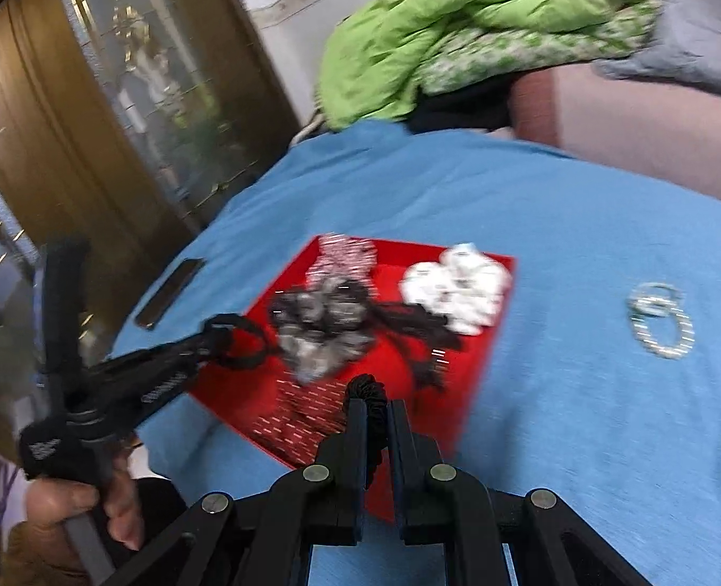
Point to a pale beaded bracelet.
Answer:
(661,319)

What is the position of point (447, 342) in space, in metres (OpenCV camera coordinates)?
(0.064, 0.036, 0.233)

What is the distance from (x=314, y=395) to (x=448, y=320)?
11.4cm

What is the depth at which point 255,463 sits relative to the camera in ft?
0.770

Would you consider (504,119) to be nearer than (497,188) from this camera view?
No

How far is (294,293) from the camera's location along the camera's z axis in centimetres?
26.0

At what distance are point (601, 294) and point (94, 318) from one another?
1169 millimetres

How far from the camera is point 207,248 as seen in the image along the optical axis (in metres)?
0.568

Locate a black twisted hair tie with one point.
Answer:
[369,390]

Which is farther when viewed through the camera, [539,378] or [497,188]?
[497,188]

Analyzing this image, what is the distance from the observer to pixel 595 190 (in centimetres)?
35.9

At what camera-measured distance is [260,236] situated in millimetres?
517

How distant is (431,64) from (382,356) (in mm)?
638

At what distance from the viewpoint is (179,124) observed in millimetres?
835

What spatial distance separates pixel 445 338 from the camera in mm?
234

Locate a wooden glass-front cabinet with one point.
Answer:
[112,117]

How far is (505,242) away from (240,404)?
0.323 m

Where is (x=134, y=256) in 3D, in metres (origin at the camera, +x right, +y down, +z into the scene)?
(-0.695, -0.129, 0.826)

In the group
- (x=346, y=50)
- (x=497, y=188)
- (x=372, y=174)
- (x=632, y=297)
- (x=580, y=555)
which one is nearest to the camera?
(x=580, y=555)

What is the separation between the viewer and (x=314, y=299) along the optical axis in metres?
0.260
